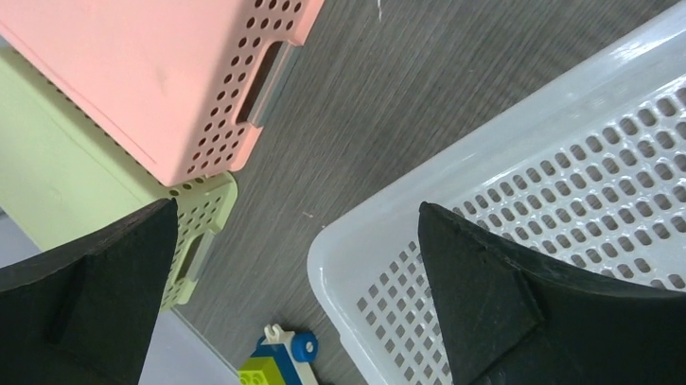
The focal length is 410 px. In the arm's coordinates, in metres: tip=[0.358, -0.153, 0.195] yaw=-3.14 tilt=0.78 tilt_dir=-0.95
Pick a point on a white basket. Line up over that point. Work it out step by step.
White basket: at (575, 176)
Going straight down, the gripper lands at: (421, 130)
Error right in the picture ≈ 0.099 m
Error up in the picture ≈ -0.019 m
Picture right, in the arm's axes = (cos(yaw), sin(yaw)) = (cos(-3.14), sin(-3.14)) = (-1.000, -0.002)
Picture up, in the arm's axes = (-sin(yaw), cos(yaw)) = (0.002, -1.000)
Move = error right × picture right + error up × picture up = 0.099 × (-1.000, -0.002) + (-0.019) × (0.002, -1.000) = (-0.099, 0.019) m
Target = tip + move = (0.358, -0.153) + (-0.099, 0.019) = (0.259, -0.134) m
Distance to move = √((-0.099)² + 0.019²) = 0.101 m
Already lined up (within 0.02 m)? 0.101 ≥ 0.02, so no
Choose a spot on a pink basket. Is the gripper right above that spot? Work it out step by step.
Pink basket: at (160, 18)
Going straight down, the gripper lands at: (421, 130)
Error right in the picture ≈ -0.163 m
Error up in the picture ≈ 0.079 m
Picture right, in the arm's axes = (cos(yaw), sin(yaw)) = (cos(-3.14), sin(-3.14)) = (-1.000, -0.002)
Picture up, in the arm's axes = (-sin(yaw), cos(yaw)) = (0.002, -1.000)
Move = error right × picture right + error up × picture up = -0.163 × (-1.000, -0.002) + 0.079 × (0.002, -1.000) = (0.163, -0.079) m
Target = tip + move = (0.358, -0.153) + (0.163, -0.079) = (0.521, -0.232) m
Distance to move = √(0.163² + (-0.079)²) = 0.181 m
Lined up (within 0.02 m)? 0.181 ≥ 0.02, so no
